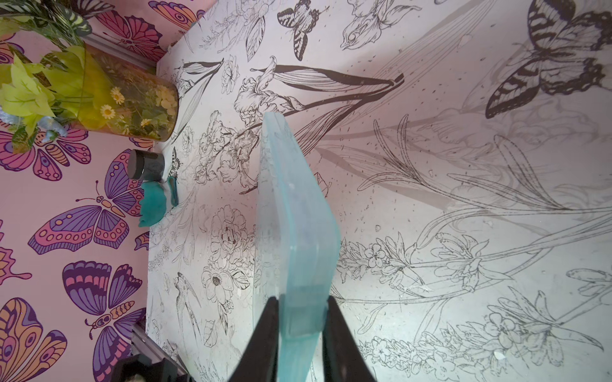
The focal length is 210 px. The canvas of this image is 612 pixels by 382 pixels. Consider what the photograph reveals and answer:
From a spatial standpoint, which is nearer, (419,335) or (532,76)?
(532,76)

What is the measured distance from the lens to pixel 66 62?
0.386 meters

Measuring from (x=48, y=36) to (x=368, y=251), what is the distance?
25.04 inches

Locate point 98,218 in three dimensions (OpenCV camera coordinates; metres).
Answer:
(-0.548, 0.079, 0.581)

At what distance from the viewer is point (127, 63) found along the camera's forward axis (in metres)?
0.470

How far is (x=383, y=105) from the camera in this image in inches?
8.87

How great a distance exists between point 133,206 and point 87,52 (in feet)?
1.284

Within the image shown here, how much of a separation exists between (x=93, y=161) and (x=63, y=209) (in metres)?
0.129

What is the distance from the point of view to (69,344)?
1.737 ft

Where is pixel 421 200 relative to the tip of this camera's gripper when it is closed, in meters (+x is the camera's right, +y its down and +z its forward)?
(0.111, -0.039, 0.104)

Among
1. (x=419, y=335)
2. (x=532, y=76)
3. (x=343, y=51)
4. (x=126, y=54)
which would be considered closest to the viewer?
(x=532, y=76)

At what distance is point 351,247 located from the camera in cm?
23.7

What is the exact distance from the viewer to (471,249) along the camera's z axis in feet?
0.576

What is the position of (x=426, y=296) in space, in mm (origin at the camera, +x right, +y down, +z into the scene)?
(112, 91, 192)

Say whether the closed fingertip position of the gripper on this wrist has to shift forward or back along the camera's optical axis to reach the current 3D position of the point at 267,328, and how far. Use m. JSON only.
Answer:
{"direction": "back", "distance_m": 0.020}

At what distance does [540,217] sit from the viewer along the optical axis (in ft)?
0.503

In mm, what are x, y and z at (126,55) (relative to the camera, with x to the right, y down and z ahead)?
(-503, -356, 621)

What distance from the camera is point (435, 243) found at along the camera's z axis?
19.0 centimetres

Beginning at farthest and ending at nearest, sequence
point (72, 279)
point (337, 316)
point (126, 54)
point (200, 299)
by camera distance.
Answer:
1. point (126, 54)
2. point (72, 279)
3. point (200, 299)
4. point (337, 316)

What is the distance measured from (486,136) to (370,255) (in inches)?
5.51

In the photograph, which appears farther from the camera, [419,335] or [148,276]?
[148,276]

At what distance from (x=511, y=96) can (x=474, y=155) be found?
0.155ft

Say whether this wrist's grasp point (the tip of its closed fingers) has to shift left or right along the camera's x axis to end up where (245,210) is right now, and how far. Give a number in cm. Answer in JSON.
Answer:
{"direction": "left", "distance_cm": 8.9}

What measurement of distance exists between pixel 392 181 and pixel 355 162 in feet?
0.146

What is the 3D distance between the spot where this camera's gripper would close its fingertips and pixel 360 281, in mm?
154

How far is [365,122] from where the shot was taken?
0.236m

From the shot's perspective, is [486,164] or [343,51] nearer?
[486,164]
